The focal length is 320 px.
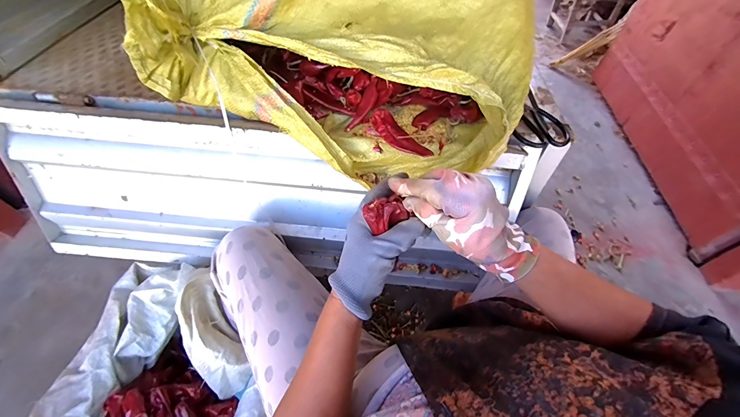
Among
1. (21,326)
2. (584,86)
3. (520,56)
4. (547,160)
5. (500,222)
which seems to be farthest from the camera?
(584,86)

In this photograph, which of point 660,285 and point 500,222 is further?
point 660,285

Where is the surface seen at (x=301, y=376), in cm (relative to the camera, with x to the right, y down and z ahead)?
(-6.8, 16.7, 32.2)

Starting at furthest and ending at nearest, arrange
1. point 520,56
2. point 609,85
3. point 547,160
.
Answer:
1. point 609,85
2. point 547,160
3. point 520,56

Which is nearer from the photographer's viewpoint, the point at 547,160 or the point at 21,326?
the point at 547,160

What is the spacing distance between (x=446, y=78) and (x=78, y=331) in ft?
4.238

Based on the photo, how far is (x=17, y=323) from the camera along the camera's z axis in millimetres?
1086

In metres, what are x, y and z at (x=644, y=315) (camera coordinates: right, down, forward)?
(0.260, 0.102, 0.306)

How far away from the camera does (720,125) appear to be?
1158 millimetres

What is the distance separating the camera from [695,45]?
1319 millimetres

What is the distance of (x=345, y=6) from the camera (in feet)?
1.612

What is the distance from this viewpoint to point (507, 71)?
0.489m

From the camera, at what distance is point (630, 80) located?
1650 mm

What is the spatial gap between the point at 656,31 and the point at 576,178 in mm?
808

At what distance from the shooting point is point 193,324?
57.3 centimetres

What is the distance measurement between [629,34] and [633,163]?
2.244 ft

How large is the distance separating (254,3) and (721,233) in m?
1.606

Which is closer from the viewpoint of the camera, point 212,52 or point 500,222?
point 500,222

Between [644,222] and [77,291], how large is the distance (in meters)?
2.101

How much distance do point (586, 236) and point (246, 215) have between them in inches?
48.95

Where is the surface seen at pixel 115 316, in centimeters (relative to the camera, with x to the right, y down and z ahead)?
(-55.4, 23.6, 70.4)

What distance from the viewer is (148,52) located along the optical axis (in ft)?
1.456

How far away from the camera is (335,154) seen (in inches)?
19.03
